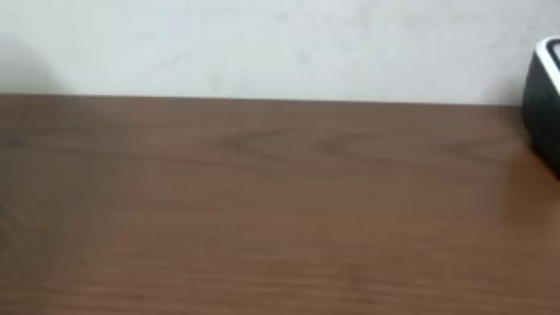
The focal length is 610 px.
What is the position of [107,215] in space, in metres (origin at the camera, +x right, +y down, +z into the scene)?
(-0.123, 0.042, 0.432)

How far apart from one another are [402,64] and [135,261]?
0.341m

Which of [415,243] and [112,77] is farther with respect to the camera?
[112,77]

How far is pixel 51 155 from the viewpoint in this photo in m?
0.510

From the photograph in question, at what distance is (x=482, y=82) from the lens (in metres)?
0.608

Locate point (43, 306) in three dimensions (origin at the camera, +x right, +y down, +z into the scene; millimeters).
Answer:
(-137, 87, 348)

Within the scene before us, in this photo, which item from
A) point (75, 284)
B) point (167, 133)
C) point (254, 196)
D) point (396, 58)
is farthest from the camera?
point (396, 58)

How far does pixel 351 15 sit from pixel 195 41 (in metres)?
0.151

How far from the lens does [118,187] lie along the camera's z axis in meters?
0.466

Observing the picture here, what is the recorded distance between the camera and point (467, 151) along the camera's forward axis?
20.87 inches

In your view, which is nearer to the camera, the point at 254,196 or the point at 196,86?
the point at 254,196

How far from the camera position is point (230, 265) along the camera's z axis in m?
0.384

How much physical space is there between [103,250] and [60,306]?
0.055 meters

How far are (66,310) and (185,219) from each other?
0.367 ft

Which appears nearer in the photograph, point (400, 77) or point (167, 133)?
point (167, 133)

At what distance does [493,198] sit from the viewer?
46.2 centimetres

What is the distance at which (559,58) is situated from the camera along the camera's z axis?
0.499 meters

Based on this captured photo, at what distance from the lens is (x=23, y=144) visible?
0.526m

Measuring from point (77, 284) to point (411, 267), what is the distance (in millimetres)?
209

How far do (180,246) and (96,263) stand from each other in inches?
2.13

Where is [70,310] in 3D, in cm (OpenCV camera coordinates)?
(-12.1, 8.8, 34.5)

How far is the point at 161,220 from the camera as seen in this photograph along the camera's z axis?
42.8cm

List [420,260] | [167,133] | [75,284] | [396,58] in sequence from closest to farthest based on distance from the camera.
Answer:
[75,284]
[420,260]
[167,133]
[396,58]
